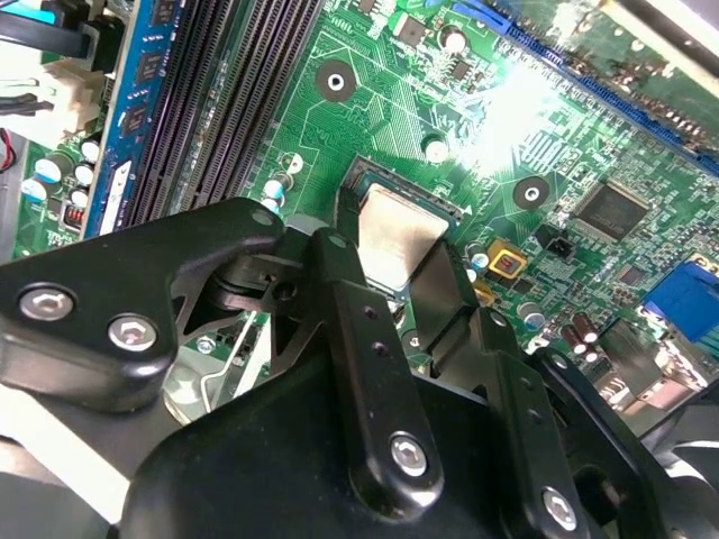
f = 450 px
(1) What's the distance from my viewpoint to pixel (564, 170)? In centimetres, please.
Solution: Its depth is about 14.9 cm.
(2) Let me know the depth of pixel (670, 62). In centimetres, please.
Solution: That's 6.6 cm.
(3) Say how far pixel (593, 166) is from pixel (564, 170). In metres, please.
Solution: 0.010 m or so.
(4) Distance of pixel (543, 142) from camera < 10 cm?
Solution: No.
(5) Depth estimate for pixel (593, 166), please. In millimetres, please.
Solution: Its depth is about 148 mm.
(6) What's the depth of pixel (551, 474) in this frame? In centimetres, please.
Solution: It's roughly 7.4 cm from the lens.
